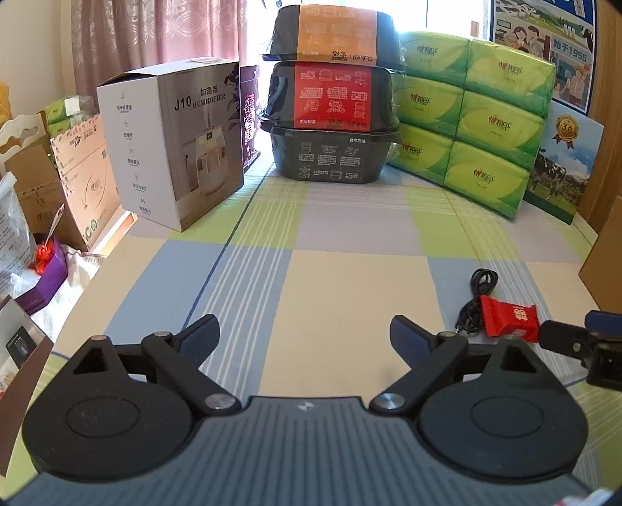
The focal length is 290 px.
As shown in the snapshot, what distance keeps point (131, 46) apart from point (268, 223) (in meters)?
1.332

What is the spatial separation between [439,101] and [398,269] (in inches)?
11.00

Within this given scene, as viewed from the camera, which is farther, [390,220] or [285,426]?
[390,220]

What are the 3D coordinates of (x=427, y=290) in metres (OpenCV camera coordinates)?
(0.115, 0.041, 0.256)

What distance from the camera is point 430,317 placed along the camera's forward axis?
9.09 inches

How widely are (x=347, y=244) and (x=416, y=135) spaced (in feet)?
0.814

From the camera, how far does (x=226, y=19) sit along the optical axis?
3.016ft

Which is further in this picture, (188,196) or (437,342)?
(188,196)

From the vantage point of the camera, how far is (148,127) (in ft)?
0.796

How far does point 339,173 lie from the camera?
40.8 cm

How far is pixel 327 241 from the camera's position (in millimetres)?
312

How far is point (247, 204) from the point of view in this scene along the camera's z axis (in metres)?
0.367

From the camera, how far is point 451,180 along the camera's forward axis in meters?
0.406

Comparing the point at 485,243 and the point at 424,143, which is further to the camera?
the point at 424,143

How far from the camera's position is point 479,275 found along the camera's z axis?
25.0 cm

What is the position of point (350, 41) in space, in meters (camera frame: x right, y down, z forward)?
(0.057, -0.257, 0.293)

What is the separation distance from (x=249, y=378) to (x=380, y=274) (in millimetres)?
155

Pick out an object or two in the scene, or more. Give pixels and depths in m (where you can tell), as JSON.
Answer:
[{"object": "humidifier box", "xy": [175, 148], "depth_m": 0.262}, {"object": "cable", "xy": [480, 296]}, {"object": "red packet", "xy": [509, 318], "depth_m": 0.197}]
